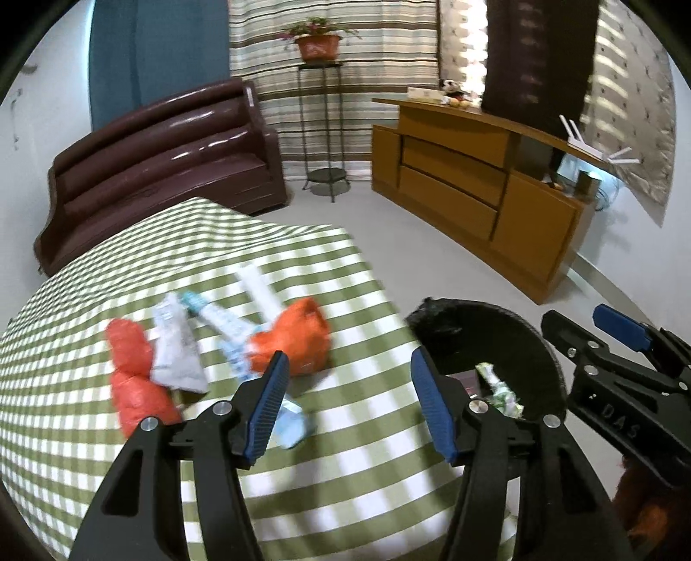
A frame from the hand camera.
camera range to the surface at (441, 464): 12.1 cm
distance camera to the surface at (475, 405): 7.4 cm
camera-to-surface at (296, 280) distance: 23.5 cm
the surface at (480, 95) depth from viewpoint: 114.0 cm
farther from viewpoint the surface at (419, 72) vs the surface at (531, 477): The surface at (419, 72)
